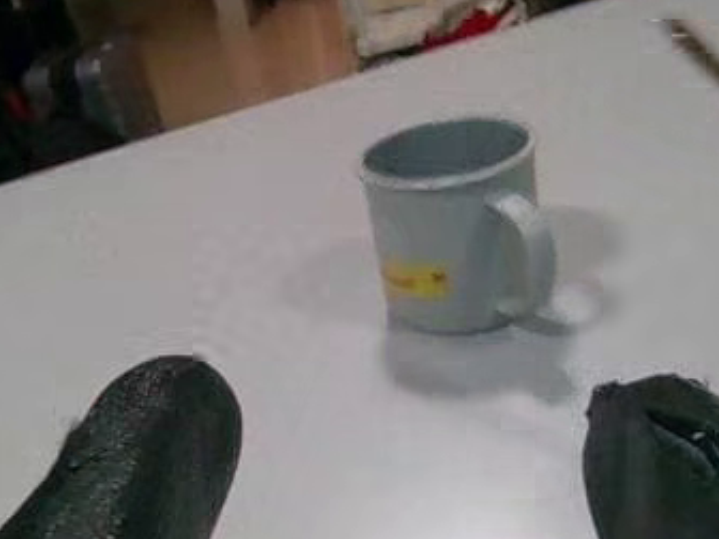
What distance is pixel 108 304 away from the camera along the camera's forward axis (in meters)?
0.498

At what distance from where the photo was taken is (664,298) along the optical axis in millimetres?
403

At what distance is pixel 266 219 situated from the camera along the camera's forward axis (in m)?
0.560

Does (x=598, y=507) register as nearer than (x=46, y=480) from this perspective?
No

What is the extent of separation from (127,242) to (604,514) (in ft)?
1.662

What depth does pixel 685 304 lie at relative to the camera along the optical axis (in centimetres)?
39.5

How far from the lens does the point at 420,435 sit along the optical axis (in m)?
0.351

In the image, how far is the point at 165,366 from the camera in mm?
93

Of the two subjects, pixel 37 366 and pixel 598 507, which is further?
pixel 37 366

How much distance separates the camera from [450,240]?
1.228 feet

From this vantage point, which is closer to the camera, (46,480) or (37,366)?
(46,480)

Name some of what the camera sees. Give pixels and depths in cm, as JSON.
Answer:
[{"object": "small grey metal mug", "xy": [456, 221], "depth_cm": 36.9}]

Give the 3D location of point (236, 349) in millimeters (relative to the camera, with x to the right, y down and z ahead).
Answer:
(-60, 40, 430)

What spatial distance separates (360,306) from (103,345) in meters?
0.138

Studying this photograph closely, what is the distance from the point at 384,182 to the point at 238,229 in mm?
199

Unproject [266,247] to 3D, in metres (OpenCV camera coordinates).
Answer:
(-0.055, -0.013, 0.525)

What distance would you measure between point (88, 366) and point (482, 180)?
22.2 cm

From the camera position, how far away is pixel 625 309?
15.73 inches
